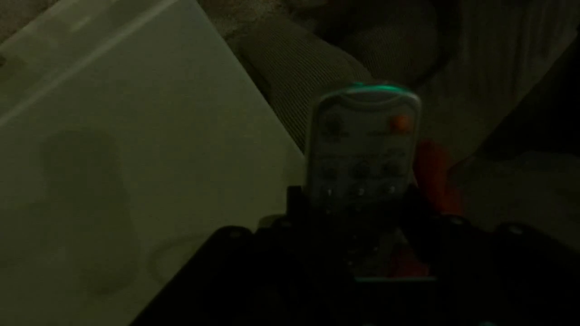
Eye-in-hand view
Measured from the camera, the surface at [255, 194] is 33cm away.
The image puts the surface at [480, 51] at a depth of 79cm.
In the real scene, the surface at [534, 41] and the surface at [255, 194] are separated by 87cm, point to point.
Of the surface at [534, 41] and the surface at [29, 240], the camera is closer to the surface at [29, 240].
